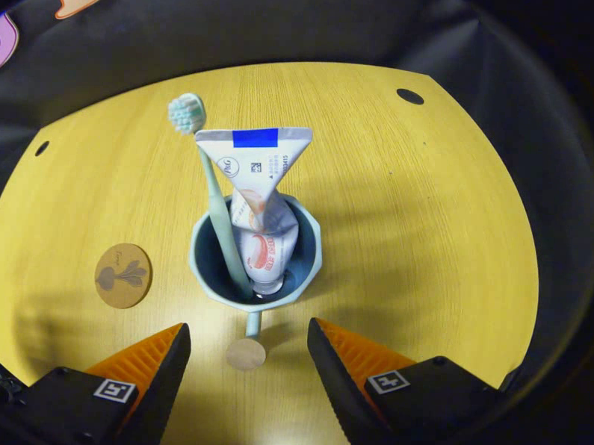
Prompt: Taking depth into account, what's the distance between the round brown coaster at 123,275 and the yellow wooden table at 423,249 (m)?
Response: 0.318

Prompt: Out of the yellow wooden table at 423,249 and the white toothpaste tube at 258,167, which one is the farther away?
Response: yellow wooden table

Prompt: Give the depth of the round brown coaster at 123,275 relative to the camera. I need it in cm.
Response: 20.1

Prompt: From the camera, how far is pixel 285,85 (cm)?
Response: 33.5

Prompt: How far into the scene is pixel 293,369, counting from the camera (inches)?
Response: 6.9

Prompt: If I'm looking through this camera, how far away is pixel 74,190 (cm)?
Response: 24.4

